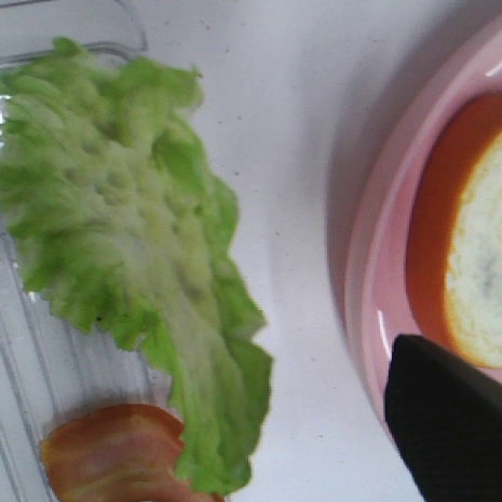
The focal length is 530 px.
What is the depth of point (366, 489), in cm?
23.5
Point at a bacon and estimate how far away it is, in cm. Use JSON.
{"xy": [120, 470], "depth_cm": 20.0}
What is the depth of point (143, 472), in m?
0.201
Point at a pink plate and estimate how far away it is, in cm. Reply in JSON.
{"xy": [375, 313], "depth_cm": 18.9}
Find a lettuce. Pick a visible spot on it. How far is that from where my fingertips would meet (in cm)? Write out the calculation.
Where the fingertips would meet: at (187, 375), depth: about 12.1 cm
Lettuce: at (131, 280), depth: about 16.3 cm
Ahead = object depth - fingertip depth = 16.3 - 12.1 = 4.2 cm
Right of the fingertips: about -1.7 cm
Down from the fingertips: about -1.8 cm
Total distance = sqrt(ahead^2 + right^2 + down^2) = sqrt(4.2^2 + (-1.7)^2 + (-1.8)^2) = 4.9 cm
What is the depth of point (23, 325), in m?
0.181
